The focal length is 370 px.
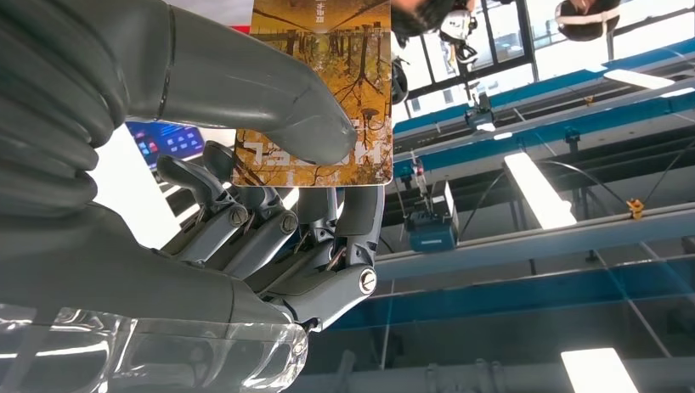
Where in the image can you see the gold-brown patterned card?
(351, 68)

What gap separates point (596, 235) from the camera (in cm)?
188.2

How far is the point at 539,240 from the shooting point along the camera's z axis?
197.1 cm

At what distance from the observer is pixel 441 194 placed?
2.057 metres

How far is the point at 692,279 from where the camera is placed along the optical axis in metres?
1.761

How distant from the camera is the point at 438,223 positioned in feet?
6.627
